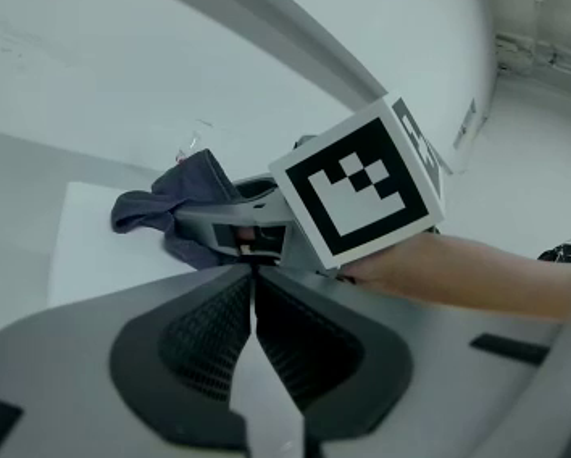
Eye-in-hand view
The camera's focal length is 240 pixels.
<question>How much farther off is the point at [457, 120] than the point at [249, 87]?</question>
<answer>~51.9 inches</answer>
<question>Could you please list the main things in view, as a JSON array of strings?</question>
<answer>["gripper jaws", "cube with black-and-white markers", "cloth", "bare arm", "white board or sheet", "wall"]</answer>
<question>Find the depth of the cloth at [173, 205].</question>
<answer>~7.5 inches</answer>
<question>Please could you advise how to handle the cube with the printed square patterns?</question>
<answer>Hold it without covering its printed patterns.</answer>
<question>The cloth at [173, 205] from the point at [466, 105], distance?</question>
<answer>~120.7 inches</answer>
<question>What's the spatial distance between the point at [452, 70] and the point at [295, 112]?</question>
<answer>~61.1 inches</answer>
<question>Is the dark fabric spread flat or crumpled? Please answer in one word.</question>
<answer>Crumpled</answer>
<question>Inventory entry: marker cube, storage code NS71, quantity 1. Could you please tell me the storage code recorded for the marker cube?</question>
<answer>The storage code for the marker cube is NS71.</answer>
